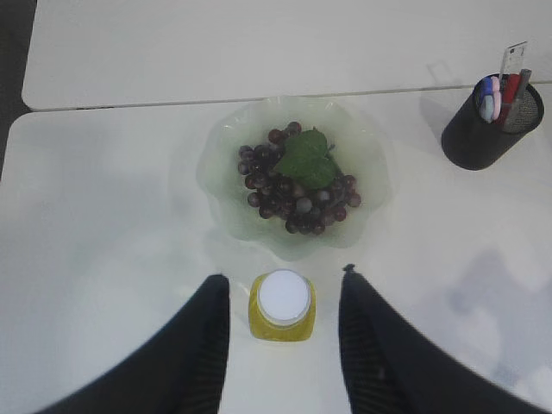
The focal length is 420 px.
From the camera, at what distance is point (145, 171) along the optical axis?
0.578m

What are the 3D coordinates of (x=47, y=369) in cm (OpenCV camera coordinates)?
(-25.8, 19.9, 48.4)

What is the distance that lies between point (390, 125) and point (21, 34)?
1.187 m

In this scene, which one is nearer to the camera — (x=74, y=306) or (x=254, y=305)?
(x=254, y=305)

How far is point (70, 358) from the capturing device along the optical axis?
48.8 cm

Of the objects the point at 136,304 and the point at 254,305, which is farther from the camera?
the point at 136,304

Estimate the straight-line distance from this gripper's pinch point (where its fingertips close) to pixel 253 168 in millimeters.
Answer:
401

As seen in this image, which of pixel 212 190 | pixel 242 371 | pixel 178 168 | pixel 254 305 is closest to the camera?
pixel 254 305

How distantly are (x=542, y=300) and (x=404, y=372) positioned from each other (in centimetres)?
54.4

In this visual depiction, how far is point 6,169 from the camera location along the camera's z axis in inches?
22.74

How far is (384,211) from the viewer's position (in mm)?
559

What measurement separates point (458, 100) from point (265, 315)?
47.2cm

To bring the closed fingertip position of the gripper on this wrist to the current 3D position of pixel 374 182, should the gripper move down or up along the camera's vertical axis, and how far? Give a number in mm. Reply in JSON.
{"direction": "up", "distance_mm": 47}

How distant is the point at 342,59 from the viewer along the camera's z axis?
2.143 ft

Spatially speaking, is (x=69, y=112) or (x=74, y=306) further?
(x=69, y=112)

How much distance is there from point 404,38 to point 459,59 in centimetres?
8.9

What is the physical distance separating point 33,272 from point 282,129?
14.04 inches

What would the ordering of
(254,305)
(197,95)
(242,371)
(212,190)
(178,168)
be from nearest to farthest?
(254,305), (242,371), (212,190), (178,168), (197,95)

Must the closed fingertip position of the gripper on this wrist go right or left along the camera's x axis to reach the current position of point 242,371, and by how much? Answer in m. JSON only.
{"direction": "left", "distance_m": 0.040}

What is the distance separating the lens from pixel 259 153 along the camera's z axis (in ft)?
1.724

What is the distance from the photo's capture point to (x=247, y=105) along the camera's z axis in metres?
0.618

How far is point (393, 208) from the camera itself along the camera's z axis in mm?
561

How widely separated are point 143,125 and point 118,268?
205mm

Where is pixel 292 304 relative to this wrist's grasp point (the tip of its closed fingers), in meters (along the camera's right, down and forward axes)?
(0.010, 0.050, 0.193)

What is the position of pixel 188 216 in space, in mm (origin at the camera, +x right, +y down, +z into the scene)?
(-114, 29, 554)

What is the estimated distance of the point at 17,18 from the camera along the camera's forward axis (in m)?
1.217

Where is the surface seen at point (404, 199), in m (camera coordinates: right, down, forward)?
(0.170, 0.008, 0.566)
